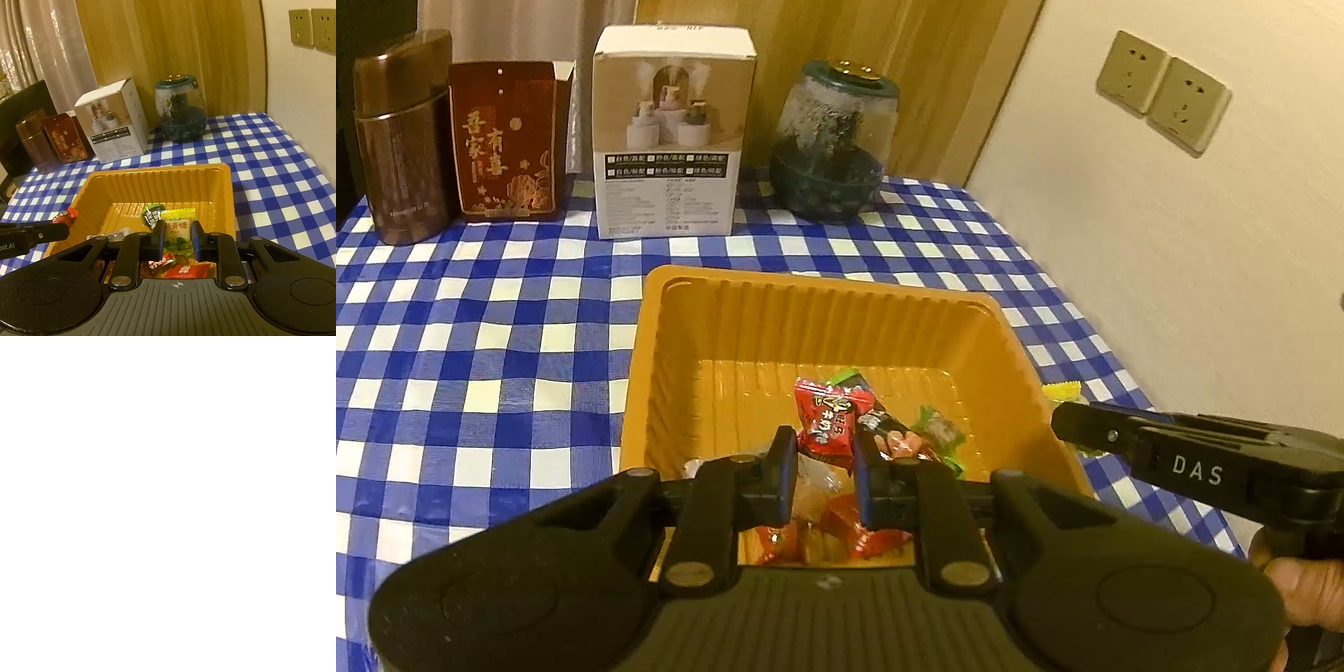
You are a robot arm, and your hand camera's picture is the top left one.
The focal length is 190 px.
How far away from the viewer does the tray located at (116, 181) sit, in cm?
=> 36.1 cm.
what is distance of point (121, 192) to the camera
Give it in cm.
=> 37.1 cm.
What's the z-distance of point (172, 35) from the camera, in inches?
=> 17.0 in.
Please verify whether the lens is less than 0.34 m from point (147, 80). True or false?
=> False.
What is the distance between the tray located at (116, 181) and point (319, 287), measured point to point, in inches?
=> 14.0 in.
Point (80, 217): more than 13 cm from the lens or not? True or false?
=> True.
